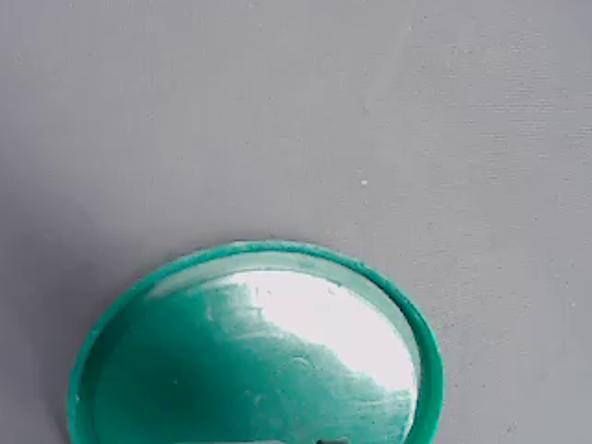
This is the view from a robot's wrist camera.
3D dist the surface at column 211, row 199 to the surface at column 213, row 249 (cm) = 1
3D dist the surface at column 144, row 236 to the surface at column 406, row 164 (cm) = 6
3D dist the surface at column 395, row 295 to the surface at column 485, row 222 (cm) = 3
distance camera to the surface at column 406, row 164 (cm) = 11
